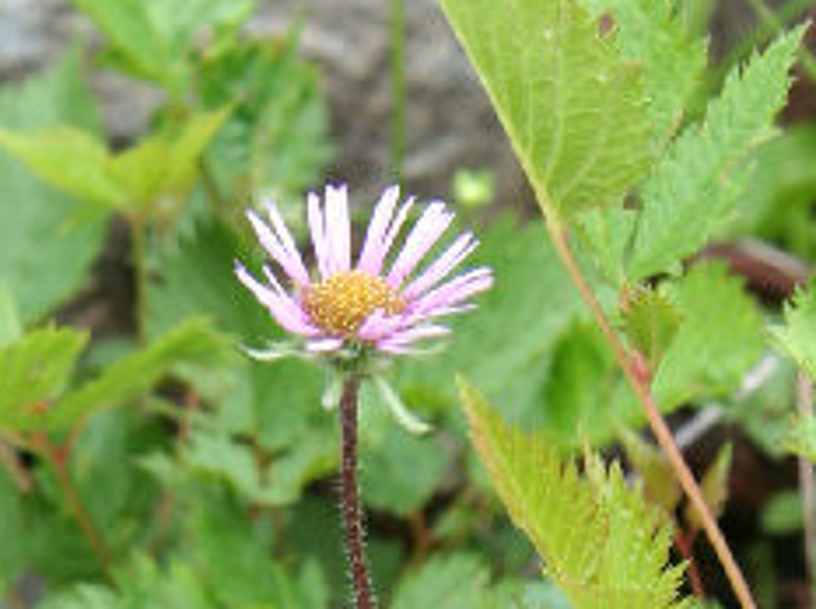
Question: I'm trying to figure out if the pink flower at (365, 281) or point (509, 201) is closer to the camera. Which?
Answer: The pink flower at (365, 281)

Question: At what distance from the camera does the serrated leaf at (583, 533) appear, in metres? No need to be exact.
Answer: Around 0.33 metres

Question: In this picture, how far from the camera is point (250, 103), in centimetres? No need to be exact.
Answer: Around 50 centimetres

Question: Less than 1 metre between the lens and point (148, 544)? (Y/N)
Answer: Y

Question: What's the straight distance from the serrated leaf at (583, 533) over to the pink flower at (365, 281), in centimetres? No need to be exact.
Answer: Around 4 centimetres

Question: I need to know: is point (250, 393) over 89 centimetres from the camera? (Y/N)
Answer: N

